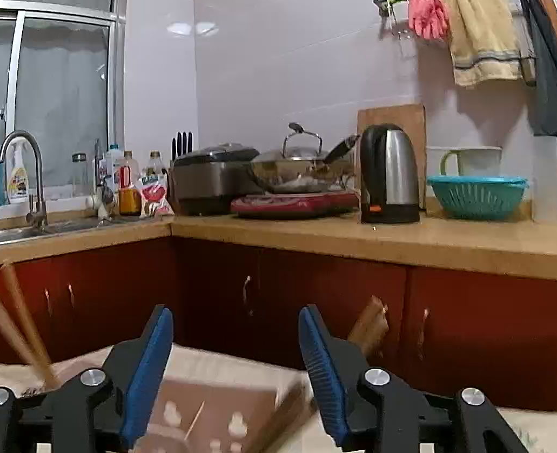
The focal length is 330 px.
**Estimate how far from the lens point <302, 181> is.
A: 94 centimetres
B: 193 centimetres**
A

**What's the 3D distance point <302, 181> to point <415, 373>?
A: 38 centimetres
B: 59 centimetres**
B

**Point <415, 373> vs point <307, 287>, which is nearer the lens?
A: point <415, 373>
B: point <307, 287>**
A

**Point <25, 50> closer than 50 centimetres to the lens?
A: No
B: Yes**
A

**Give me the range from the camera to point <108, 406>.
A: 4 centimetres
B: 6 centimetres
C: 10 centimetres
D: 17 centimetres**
B

